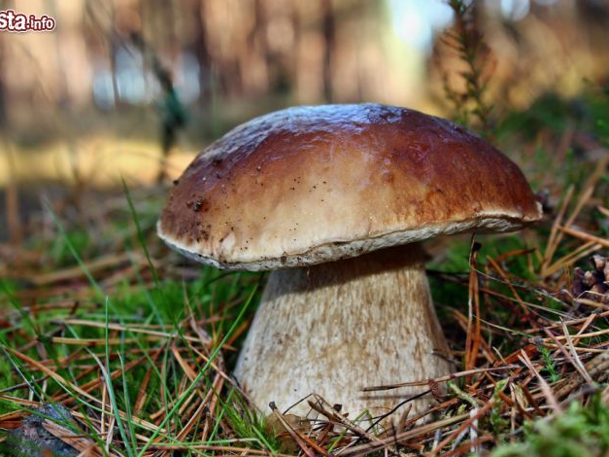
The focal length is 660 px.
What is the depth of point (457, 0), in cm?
25.0
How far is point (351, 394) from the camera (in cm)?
20.9
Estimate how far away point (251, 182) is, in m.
0.188
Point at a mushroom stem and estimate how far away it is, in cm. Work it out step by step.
Location: (346, 333)
Edges: (237, 365), (433, 310)
Size in the image = sqrt((433 - 237)^2 + (365 - 310)^2) = 204 px
Real size: about 6.7 cm
Depth = focal length * real size / size in the image = 660 * 6.7 / 204 = 21.7 cm
